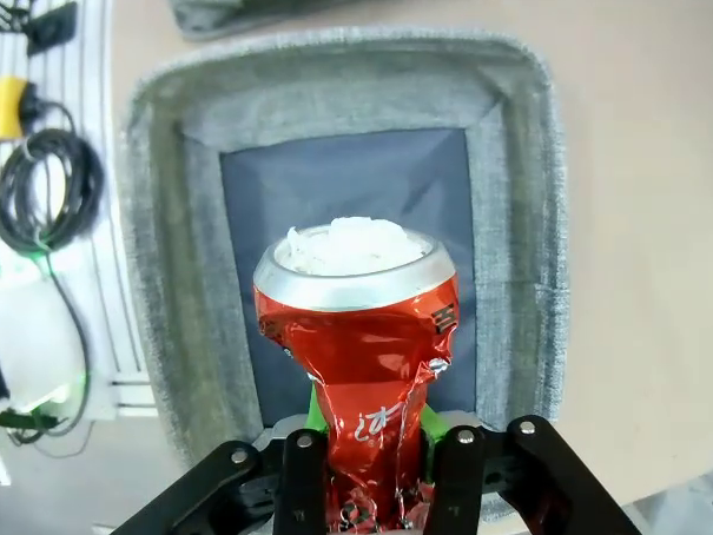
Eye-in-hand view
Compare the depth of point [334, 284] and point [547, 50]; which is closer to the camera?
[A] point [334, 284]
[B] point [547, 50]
A
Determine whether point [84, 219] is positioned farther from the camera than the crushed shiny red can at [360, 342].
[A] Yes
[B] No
A
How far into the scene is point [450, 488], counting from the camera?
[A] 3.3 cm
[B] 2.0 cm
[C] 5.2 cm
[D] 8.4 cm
D
